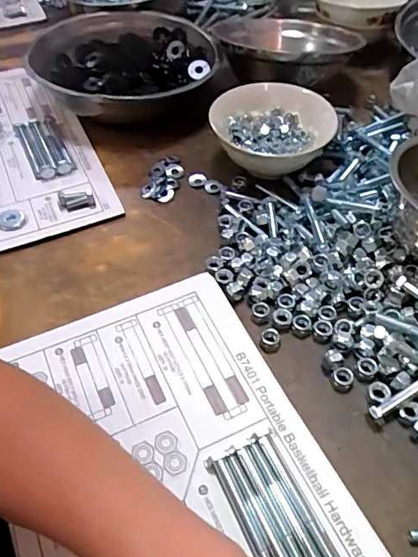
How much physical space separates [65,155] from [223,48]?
0.263m

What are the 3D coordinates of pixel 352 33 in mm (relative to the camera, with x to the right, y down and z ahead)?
(222, -378, 750)

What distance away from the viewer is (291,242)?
51.8 cm

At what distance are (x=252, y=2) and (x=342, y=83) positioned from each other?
0.269 metres

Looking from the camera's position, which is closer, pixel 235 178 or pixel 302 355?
pixel 302 355

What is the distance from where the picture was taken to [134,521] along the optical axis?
0.253m

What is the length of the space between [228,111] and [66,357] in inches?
14.71

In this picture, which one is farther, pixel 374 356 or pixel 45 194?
pixel 45 194

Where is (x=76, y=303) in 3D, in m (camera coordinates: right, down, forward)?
(-0.132, 0.025, 0.481)

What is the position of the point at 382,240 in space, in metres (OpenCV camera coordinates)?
(0.176, -0.038, 0.487)

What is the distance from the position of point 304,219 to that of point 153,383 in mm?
248

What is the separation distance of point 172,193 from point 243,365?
25.7 cm

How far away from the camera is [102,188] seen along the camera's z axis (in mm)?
579

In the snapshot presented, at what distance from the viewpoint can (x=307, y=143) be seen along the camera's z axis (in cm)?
60.6

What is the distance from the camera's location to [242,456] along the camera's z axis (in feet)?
1.179

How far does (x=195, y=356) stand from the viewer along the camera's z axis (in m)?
0.427

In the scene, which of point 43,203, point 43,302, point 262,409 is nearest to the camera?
point 262,409

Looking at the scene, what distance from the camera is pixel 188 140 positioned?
2.170 ft

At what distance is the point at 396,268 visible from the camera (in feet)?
1.509

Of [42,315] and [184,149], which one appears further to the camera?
[184,149]

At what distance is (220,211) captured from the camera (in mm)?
555

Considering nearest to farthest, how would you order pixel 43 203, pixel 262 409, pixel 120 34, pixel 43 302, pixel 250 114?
pixel 262 409, pixel 43 302, pixel 43 203, pixel 250 114, pixel 120 34

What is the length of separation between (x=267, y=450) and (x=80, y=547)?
15.9 cm
